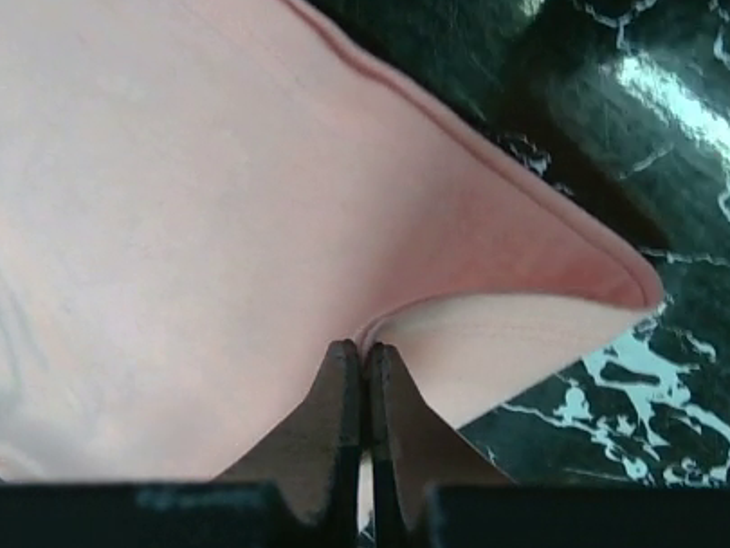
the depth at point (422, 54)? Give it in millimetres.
170 mm.
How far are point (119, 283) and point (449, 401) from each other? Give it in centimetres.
16.5 cm.
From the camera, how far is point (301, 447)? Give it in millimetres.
89 mm.
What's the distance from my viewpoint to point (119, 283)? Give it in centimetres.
31.5 cm.
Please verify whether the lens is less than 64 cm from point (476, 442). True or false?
True.
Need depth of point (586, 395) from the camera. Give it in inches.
9.1 in.
